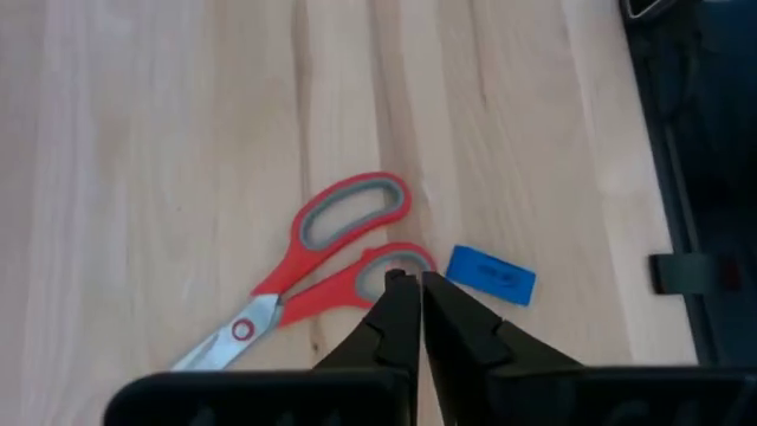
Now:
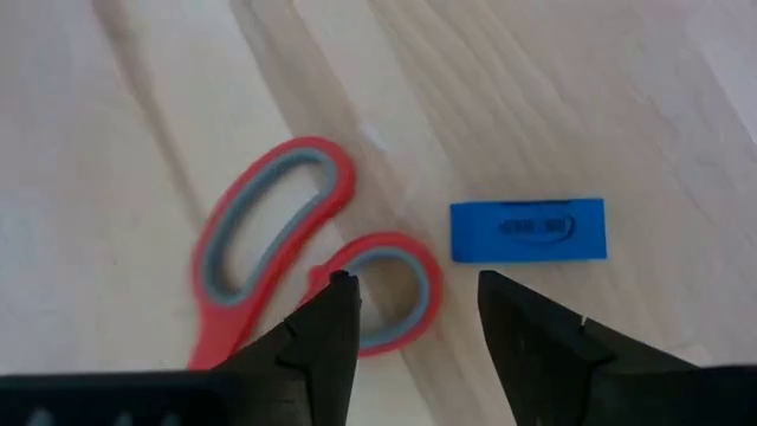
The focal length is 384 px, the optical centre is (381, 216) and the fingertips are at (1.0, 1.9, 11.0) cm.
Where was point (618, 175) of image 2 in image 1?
[547, 265]
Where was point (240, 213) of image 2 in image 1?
[333, 202]
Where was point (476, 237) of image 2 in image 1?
[463, 267]
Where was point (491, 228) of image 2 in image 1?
[473, 266]
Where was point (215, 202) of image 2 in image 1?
[320, 189]
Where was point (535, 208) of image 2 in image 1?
[500, 265]
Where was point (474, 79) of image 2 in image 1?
[491, 182]
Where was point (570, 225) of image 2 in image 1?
[515, 281]
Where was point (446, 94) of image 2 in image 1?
[474, 184]
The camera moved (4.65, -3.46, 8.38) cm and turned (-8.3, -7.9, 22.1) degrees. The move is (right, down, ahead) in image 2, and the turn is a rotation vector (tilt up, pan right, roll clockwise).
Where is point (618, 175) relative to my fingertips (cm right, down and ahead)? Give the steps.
In image 1: (547, 265)
Lens distortion: small
Corrected for the turn = (547, 265) rotated by (8.3, 7.9, -22.1) degrees = (610, 130)
Parallax in y = 130 - 175 = -45 px
Pixels from centre = 130 - 216 = -86 px
Depth = (focal length * move down - pixels from centre * move ahead) / parallax = (384 * (-3.46) - (-86) * 8.38) / (-45) = (-1328.64 - (-720.68)) / (-45) = -607.96 / (-45) = 13.5 cm
Right of the camera = (x - centre x) * depth / focal length = (618 - 381) * 13.5 / 384 = 8.3 cm
Down from the camera = (y - centre y) * depth / focal length = (175 - 216) * 13.5 / 384 = -1.4 cm
From the fingertips = (right, down, depth) - fingertips = (8.3, -1.4, 13.5) - (1.0, 1.9, 11.0) = (7.3, -3.3, 2.5) cm
Between the fingers? no
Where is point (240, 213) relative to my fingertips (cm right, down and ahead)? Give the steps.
In image 1: (333, 202)
Lens distortion: small
Corrected for the turn = (333, 202) rotated by (8.3, 7.9, -22.1) degrees = (372, 156)
Parallax in x = 372 - 240 = 132 px
Pixels from centre = 372 - 381 = -9 px
Depth = (focal length * move right - pixels from centre * move ahead) / parallax = (384 * 4.65 - (-9) * 8.38) / 132 = (1785.6 - (-75.42)) / 132 = 1861.02 / 132 = 14.1 cm
Right of the camera = (x - centre x) * depth / focal length = (240 - 381) * 14.1 / 384 = -5.2 cm
Down from the camera = (y - centre y) * depth / focal length = (213 - 216) * 14.1 / 384 = -0.1 cm
From the fingertips = (right, down, depth) - fingertips = (-5.2, -0.1, 14.1) - (1.0, 1.9, 11.0) = (-6.2, -2.0, 3.1) cm
Between the fingers? no
